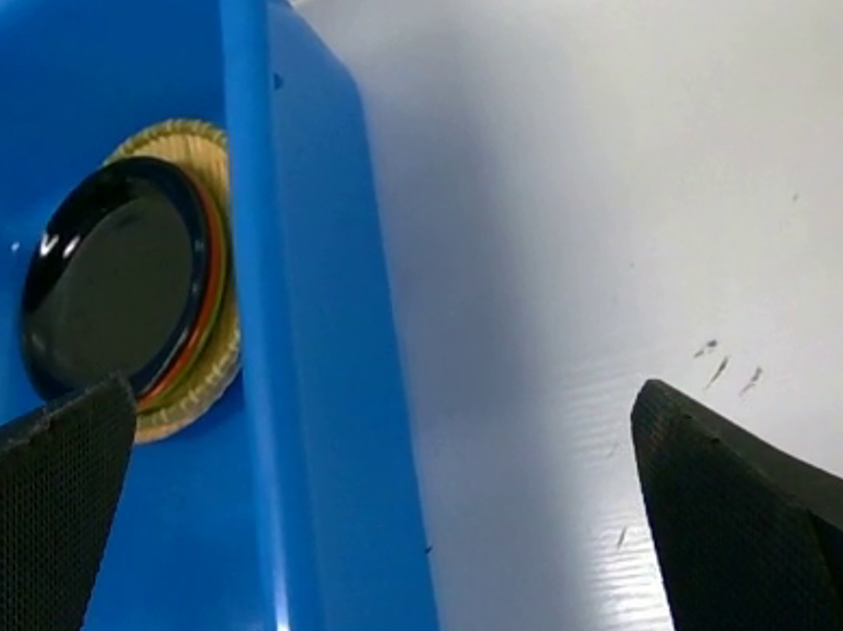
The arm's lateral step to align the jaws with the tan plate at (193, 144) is 121 mm left.
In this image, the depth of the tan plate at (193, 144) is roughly 483 mm.
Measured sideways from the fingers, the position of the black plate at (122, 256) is 164 mm left.
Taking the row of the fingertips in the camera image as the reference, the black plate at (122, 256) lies above it.
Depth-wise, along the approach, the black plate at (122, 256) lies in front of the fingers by 247 mm.
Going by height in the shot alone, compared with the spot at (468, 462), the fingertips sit higher.
